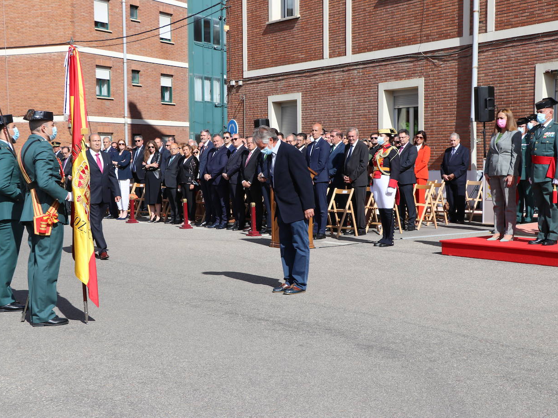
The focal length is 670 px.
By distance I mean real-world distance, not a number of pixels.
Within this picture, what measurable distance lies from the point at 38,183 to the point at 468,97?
13358 mm

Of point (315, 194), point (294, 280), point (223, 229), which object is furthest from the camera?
point (223, 229)

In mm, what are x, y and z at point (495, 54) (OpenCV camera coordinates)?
(5366, -3832, 16538)

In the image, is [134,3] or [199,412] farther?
[134,3]

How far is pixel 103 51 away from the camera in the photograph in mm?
35516

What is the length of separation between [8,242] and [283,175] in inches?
126

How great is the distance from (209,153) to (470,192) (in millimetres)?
6740

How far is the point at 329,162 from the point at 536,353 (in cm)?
847

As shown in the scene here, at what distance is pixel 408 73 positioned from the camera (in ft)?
60.6

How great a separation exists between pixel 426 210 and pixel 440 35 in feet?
16.6

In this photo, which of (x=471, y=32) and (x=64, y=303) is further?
(x=471, y=32)

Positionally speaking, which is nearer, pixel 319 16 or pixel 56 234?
pixel 56 234

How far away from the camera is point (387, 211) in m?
11.7

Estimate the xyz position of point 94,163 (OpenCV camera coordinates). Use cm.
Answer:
(-297, -73, 1074)

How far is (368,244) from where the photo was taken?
12.3 meters

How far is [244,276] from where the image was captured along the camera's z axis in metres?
9.09

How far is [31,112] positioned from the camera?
253 inches

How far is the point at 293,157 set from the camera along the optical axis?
8.13 m

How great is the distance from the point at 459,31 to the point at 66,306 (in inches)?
528

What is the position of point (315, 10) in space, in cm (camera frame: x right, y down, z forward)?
(111, -611, 2056)

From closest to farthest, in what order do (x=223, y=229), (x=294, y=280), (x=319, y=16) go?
(x=294, y=280), (x=223, y=229), (x=319, y=16)

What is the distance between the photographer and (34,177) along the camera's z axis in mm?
6266

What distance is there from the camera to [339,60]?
2012 centimetres
